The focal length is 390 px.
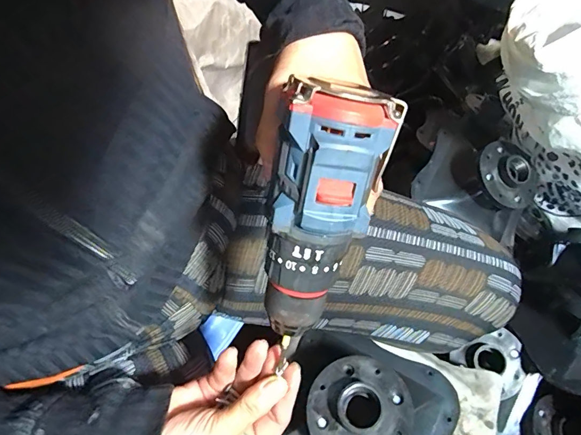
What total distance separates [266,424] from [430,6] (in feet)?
4.655

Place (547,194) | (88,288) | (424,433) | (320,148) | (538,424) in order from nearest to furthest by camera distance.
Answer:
(320,148)
(88,288)
(424,433)
(538,424)
(547,194)

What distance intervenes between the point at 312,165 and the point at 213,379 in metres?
0.207

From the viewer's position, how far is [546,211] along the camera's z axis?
0.612m

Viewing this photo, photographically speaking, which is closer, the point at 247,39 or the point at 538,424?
the point at 538,424

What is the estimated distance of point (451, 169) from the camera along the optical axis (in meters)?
0.564

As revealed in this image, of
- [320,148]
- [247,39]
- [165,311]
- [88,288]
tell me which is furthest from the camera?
[247,39]

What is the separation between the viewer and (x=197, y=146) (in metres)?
0.315

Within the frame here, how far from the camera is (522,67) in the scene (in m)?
0.403

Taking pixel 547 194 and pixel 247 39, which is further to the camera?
pixel 247 39

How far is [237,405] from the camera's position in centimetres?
27.7

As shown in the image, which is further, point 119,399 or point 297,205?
point 119,399

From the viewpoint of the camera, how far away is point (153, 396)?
298 mm

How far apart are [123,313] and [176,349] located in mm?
122

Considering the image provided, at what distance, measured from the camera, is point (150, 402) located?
0.964 ft

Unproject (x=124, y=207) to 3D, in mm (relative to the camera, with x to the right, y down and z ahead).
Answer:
(-91, -5, 227)

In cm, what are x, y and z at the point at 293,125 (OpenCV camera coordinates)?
(0.2, -4.4, 18.7)

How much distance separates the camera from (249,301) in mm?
429

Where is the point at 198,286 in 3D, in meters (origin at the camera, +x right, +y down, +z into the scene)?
(-0.087, 0.066, 0.382)

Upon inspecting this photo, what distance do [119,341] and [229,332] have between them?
8.48 inches

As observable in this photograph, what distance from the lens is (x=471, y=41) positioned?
120.1 centimetres

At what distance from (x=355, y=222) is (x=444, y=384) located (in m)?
0.317

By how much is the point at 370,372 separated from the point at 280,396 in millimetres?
128
